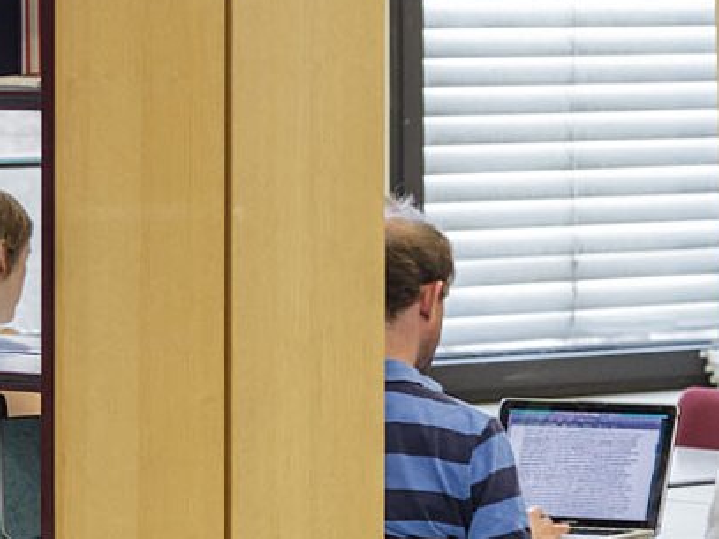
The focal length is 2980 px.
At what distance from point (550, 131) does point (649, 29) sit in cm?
40

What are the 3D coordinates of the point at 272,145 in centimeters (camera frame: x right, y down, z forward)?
(-11, -15, 366)

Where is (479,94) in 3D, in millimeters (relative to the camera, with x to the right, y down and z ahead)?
(288, -419, 7150)

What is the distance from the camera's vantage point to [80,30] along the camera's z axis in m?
3.57

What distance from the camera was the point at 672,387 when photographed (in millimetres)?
7573

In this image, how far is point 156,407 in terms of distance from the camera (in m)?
3.63

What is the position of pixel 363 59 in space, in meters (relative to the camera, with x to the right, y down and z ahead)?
(0.00, -0.26, 3.74)

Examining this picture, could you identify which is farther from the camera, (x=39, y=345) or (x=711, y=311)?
(x=711, y=311)

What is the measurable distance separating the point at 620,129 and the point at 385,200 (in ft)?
11.1

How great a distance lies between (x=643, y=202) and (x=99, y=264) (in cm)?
401

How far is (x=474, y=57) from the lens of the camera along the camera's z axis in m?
7.14

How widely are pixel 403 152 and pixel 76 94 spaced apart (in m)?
3.45

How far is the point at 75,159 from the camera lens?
11.7 feet

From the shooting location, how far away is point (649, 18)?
7.41m

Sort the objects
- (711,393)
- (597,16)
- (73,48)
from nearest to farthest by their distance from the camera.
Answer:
(73,48), (711,393), (597,16)

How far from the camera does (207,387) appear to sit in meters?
3.66

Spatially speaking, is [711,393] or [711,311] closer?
[711,393]

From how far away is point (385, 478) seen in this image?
13.5 feet

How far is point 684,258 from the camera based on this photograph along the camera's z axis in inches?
298

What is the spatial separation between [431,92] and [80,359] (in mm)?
3561

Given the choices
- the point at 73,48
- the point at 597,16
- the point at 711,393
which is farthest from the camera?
the point at 597,16

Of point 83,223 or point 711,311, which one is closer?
point 83,223

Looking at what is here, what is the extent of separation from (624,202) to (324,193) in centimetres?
378
